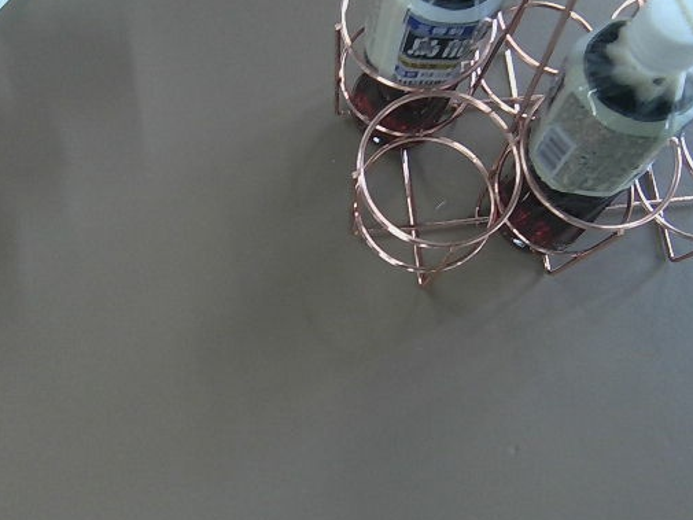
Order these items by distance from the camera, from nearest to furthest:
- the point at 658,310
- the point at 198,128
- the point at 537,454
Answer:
the point at 537,454 → the point at 658,310 → the point at 198,128

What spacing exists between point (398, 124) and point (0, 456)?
0.333 meters

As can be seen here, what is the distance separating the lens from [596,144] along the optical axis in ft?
1.042

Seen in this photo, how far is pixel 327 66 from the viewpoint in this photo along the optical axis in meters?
0.487

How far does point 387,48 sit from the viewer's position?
37.0cm

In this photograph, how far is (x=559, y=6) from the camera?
19.81 inches

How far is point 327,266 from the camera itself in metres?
0.442

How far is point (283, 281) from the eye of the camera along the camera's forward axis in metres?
0.439

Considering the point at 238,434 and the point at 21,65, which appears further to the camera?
the point at 21,65

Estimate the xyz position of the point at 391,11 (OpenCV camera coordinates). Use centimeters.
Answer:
(2.4, -13.3, 34.1)

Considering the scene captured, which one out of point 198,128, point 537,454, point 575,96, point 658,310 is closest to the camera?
point 575,96

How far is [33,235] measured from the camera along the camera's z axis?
44.9cm

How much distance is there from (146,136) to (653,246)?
1.226ft

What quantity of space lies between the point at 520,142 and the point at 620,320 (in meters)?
0.148

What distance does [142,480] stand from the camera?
0.403 metres

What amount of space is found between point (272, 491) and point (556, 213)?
0.804 ft

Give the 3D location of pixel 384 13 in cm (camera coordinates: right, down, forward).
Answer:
(2.1, -13.5, 34.7)

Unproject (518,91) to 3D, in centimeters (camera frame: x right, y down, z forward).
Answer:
(13.1, -12.9, 48.1)

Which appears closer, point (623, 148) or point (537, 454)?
point (623, 148)

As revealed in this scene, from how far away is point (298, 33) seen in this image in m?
0.495

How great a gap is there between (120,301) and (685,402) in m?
0.382

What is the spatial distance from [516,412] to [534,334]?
0.177 ft

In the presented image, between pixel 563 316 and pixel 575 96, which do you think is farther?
pixel 563 316
